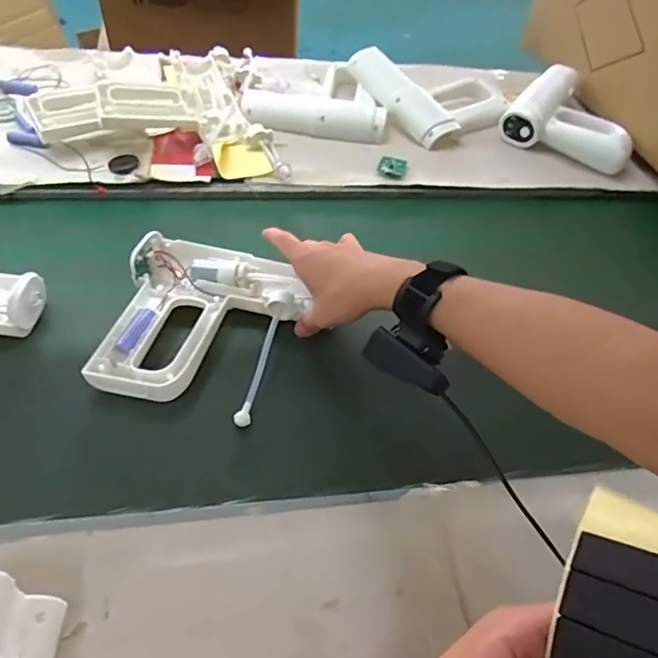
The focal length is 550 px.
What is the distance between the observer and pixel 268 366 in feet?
1.68

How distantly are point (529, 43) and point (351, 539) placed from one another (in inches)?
39.87

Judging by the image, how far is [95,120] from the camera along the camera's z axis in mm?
673

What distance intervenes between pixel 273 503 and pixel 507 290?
244mm

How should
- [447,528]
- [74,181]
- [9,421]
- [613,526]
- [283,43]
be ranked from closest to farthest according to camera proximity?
[613,526] < [447,528] < [9,421] < [74,181] < [283,43]

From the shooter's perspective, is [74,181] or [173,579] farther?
[74,181]

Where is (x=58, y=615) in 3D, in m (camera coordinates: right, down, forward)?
(-0.177, 0.187, 0.358)

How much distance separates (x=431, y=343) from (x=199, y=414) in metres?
0.21

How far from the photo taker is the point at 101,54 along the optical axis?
81.9cm

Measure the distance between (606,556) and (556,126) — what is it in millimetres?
705

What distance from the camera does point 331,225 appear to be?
73.9cm

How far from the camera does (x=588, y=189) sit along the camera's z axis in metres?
0.76

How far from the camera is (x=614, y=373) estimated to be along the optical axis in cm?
32.5

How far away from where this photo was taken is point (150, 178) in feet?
2.21

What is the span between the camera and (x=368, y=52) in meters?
0.82

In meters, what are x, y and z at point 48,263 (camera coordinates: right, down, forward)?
(-0.330, -0.077, 0.644)

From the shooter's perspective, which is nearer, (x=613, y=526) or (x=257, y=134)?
(x=613, y=526)

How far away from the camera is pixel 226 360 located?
52.0cm

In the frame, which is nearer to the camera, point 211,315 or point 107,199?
point 211,315

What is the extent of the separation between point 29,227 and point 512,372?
0.56 meters

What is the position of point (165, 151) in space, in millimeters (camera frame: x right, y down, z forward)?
(-215, -234, 721)

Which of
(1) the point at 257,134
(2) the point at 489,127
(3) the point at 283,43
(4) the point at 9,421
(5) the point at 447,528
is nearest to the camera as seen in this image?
(5) the point at 447,528

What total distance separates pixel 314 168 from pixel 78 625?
1.868 ft
